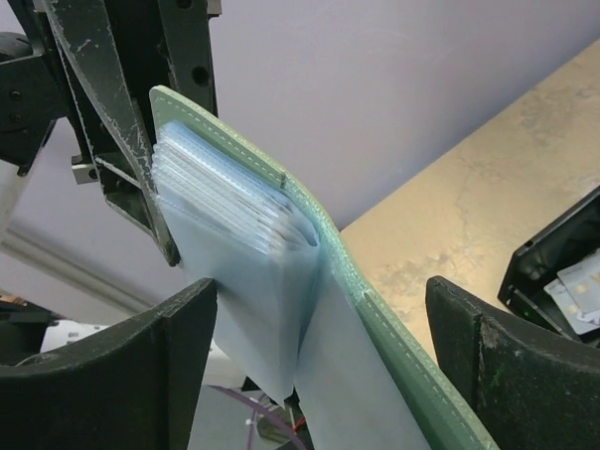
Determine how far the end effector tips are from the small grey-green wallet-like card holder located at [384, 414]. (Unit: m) 0.060 m
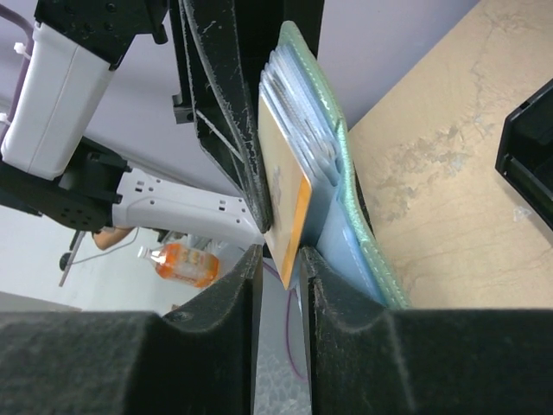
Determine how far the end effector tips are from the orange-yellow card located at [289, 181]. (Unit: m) 0.034 m
